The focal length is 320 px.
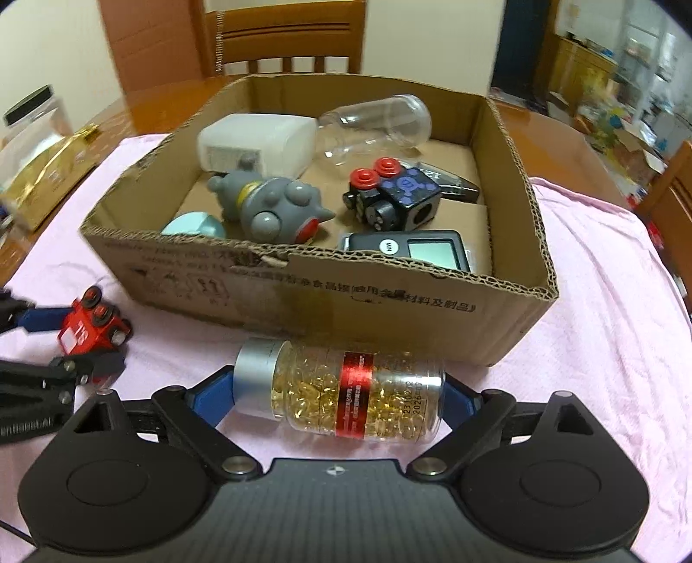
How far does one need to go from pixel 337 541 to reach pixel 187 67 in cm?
221.2

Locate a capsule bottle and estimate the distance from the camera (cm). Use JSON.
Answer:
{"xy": [358, 394], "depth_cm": 12.7}

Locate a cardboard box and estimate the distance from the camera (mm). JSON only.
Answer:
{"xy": [389, 312], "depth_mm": 138}

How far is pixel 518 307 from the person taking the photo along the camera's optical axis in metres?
0.118

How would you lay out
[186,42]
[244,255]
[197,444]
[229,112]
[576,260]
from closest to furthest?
1. [197,444]
2. [244,255]
3. [576,260]
4. [229,112]
5. [186,42]

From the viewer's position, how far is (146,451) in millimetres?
54

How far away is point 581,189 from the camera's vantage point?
0.285 meters

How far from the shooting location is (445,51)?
4.479ft

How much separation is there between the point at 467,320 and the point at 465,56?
1985 mm

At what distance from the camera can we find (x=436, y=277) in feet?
0.376

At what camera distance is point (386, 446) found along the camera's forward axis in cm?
15.2

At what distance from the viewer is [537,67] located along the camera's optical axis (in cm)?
228.4

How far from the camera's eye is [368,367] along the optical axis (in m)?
0.132

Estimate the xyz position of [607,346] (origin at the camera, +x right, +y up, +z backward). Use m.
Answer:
(0.201, -0.036, -0.173)

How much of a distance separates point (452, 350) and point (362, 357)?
2.06 inches

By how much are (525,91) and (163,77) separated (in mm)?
3405

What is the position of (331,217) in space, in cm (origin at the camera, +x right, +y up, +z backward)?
(-0.3, 5.1, -20.1)

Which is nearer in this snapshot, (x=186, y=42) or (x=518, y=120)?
(x=518, y=120)

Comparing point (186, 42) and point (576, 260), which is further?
point (186, 42)
